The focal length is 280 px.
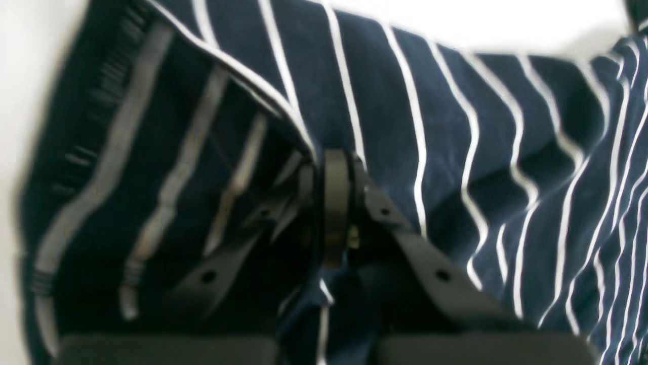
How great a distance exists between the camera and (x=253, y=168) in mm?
108

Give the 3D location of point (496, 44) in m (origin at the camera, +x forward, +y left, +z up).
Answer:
(0.150, -0.092, 0.077)

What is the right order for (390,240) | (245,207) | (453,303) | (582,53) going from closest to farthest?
1. (453,303)
2. (390,240)
3. (245,207)
4. (582,53)

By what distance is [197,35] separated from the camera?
0.096 meters

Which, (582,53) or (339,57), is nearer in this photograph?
(339,57)

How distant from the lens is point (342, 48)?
0.113 meters

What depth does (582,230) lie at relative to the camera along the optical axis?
172 mm

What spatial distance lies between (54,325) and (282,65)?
126 mm

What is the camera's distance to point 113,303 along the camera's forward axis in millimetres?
101

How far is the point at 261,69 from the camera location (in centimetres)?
10.4

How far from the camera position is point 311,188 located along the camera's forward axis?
0.094m

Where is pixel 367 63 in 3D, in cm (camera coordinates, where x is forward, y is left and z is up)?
(11.5, -1.6, 5.1)

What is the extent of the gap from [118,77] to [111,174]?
1.34 inches

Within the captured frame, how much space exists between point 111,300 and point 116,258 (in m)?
0.016

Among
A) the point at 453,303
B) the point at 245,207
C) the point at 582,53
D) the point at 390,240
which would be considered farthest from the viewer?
the point at 582,53

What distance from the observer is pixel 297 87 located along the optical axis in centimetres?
11.0

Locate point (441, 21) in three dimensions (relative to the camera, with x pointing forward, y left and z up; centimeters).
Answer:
(14.2, -5.8, 8.5)

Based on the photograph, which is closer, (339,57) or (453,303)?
(453,303)

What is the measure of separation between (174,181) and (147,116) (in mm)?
25

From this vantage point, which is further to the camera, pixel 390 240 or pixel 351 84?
pixel 351 84

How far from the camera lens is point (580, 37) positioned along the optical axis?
0.163 m

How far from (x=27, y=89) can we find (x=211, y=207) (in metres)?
0.076

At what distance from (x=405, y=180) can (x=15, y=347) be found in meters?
0.165
